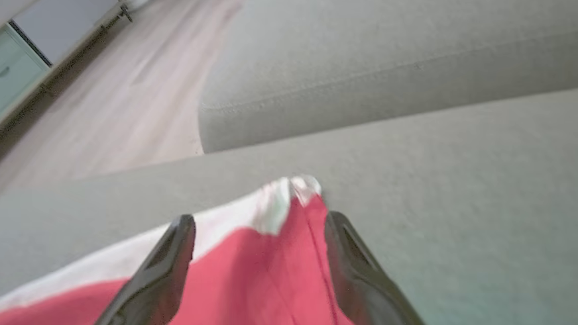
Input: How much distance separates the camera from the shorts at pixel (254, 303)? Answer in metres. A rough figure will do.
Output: 0.14
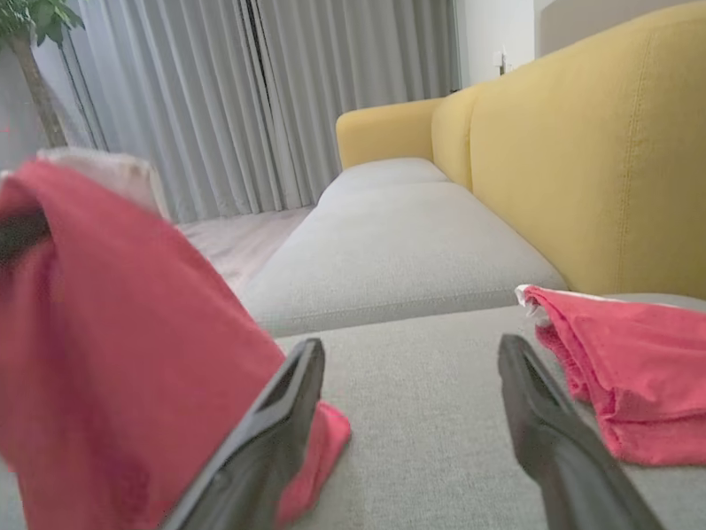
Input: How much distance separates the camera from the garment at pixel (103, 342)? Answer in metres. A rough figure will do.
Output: 0.20
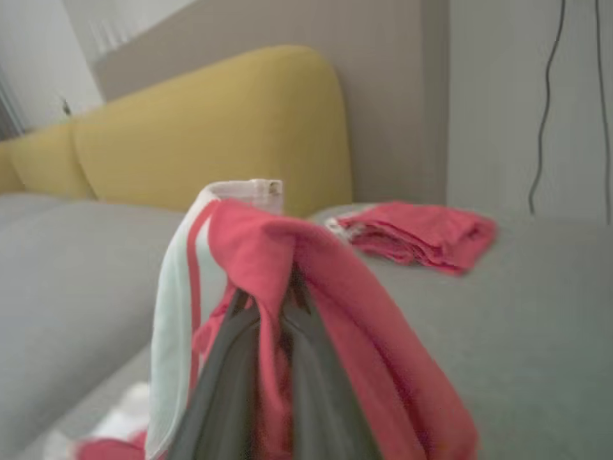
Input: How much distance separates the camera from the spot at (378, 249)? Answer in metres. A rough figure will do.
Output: 0.41
